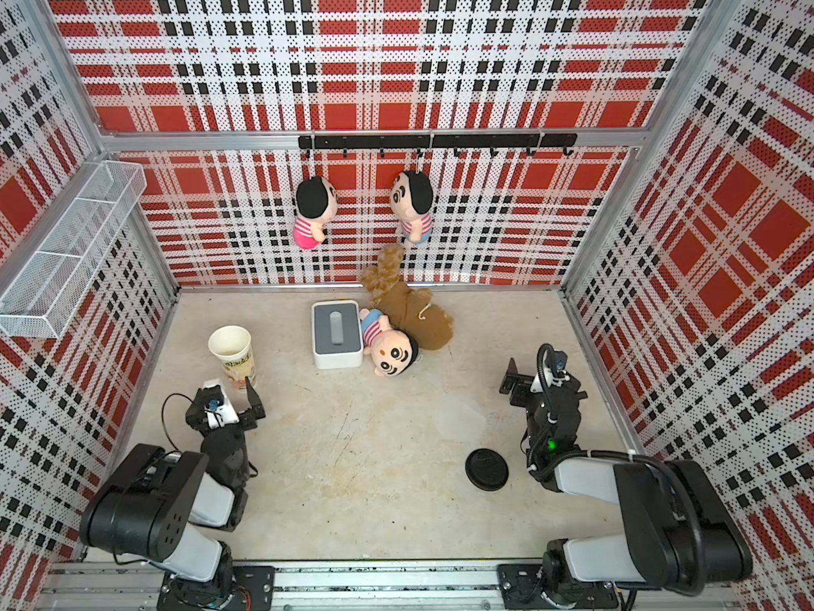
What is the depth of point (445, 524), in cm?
83.0
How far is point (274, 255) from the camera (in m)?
1.209
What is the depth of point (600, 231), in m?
1.085
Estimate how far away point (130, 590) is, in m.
0.764
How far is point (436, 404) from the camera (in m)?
1.015
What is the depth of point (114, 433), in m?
0.994
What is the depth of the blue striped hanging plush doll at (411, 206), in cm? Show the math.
Actual size ~ 16.1 cm
Endpoints: (411, 170), (411, 242)
Size in pixels = 242 - 170 = 72 px
Focal length ~ 420 px
Distance from the camera = focal length * actual size / size in pixels = 420 * 16.1 / 72 = 93.9 cm
